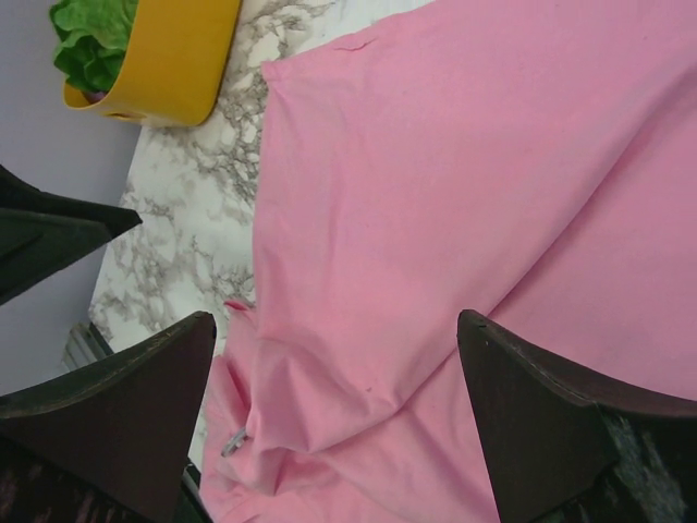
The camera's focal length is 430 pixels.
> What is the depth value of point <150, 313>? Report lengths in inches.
22.4
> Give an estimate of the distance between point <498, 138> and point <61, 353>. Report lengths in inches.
31.2
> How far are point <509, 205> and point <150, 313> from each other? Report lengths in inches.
19.0
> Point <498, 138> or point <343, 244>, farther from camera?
point <343, 244>
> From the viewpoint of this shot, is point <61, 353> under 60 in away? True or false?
true
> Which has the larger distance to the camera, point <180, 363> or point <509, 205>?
point <509, 205>
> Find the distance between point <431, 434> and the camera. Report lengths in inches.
11.5
